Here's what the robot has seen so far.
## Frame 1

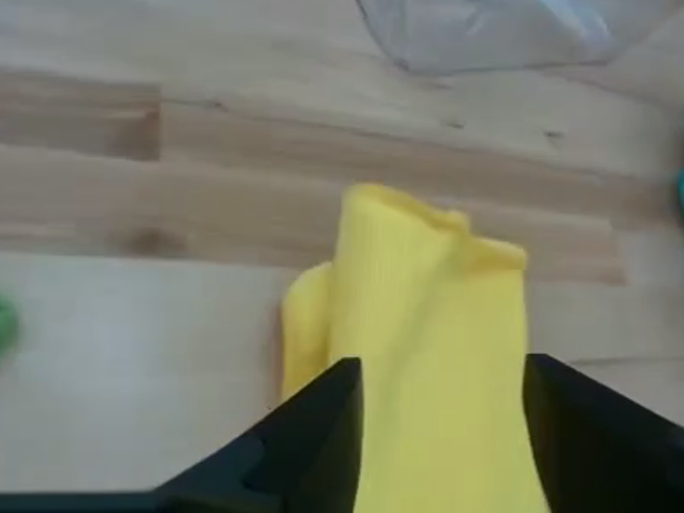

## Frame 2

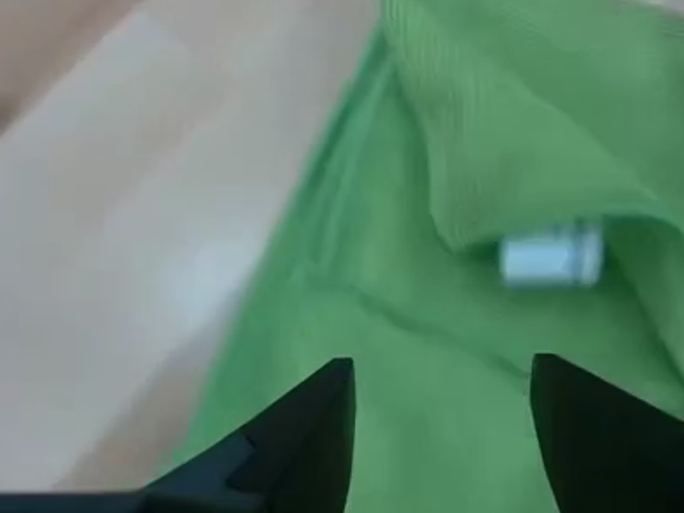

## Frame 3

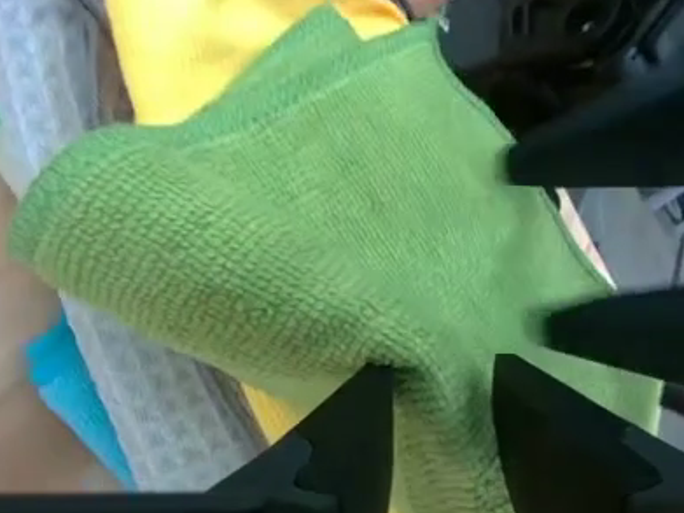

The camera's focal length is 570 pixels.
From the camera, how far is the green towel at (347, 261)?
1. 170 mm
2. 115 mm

2

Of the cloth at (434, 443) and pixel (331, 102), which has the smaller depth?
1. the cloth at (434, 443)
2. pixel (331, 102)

1

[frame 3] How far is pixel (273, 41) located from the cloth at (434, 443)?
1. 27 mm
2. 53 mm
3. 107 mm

3

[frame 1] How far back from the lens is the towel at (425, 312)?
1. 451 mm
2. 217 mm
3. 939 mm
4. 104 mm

2

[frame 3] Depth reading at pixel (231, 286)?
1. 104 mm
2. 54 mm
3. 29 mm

1

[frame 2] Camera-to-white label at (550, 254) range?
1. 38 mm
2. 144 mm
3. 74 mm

2

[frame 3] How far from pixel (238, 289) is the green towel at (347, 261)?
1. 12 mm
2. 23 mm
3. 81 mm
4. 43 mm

2

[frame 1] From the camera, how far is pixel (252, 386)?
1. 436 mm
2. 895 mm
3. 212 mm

3

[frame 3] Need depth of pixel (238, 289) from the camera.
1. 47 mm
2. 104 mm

2

